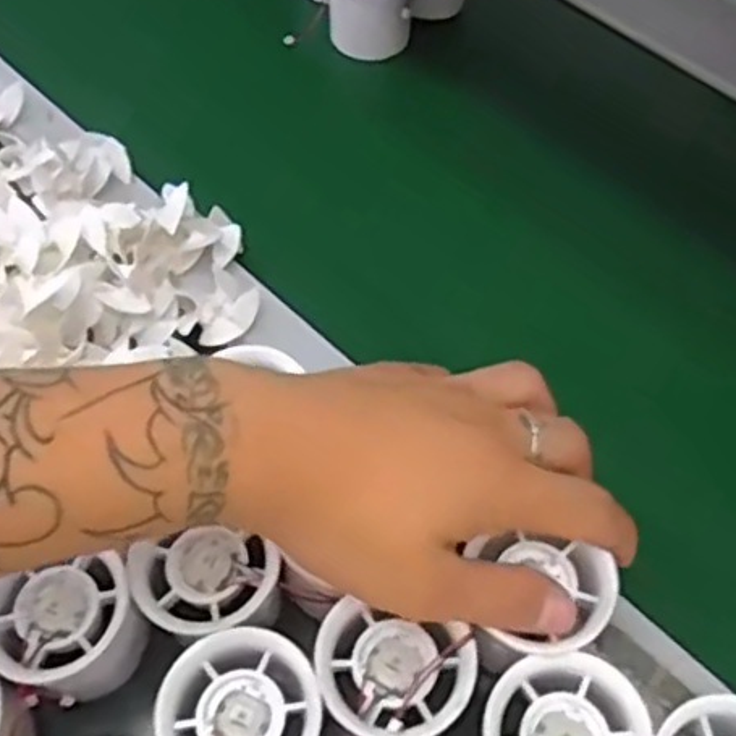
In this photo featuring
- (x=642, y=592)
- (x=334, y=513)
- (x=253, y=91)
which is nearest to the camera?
(x=334, y=513)

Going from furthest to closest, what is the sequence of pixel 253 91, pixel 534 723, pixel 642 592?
pixel 253 91 → pixel 642 592 → pixel 534 723

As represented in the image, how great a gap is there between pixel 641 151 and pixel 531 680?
531mm

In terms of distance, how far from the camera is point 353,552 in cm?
31.2

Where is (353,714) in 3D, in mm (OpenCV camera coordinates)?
(-5, 122, 339)

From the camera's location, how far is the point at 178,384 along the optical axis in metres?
0.311

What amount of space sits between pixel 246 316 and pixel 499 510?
0.188 m

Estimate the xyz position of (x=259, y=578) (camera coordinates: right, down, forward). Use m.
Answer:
(-0.042, 0.081, 0.367)

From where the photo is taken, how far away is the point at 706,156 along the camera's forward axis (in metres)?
0.749

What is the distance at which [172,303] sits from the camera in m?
0.467

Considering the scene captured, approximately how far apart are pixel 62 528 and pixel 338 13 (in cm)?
38.6

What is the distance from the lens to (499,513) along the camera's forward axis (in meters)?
0.335

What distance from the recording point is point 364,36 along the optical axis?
22.46 inches

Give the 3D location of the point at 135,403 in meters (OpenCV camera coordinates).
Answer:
(-0.074, 0.011, 0.300)

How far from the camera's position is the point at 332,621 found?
351 millimetres

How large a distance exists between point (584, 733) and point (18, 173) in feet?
1.259

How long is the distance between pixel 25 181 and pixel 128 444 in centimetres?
25.8

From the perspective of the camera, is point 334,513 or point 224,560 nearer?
point 334,513

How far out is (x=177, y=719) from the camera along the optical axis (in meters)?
0.340

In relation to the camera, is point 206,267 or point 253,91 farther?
point 253,91

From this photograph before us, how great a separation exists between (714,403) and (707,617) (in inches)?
6.51

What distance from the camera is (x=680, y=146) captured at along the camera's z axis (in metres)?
0.751
